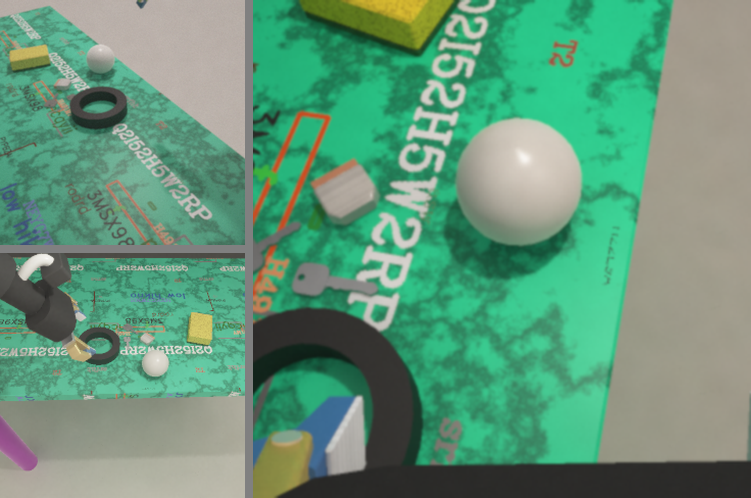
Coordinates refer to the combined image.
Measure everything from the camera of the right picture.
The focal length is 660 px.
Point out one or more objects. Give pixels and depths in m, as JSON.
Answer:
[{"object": "key", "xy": [323, 281], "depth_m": 0.365}, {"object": "ball", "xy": [519, 182], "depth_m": 0.314}, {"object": "plug", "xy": [346, 192], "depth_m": 0.379}]

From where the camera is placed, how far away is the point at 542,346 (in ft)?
1.118

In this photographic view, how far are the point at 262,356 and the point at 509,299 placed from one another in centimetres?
12.9

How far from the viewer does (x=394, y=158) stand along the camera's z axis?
403 millimetres

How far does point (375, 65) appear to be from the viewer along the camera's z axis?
0.438 m

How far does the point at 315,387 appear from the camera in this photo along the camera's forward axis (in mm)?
342

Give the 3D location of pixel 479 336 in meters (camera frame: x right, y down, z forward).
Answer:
(-0.012, 0.046, 0.346)

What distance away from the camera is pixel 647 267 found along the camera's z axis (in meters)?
1.265

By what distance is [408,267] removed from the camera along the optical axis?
1.208 ft

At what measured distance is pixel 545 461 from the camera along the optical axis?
0.315 m

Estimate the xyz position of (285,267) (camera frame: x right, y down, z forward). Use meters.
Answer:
(-0.123, 0.011, 0.375)

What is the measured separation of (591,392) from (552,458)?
38 mm

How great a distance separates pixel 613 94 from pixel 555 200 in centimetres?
12.2

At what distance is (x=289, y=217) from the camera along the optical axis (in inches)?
15.35
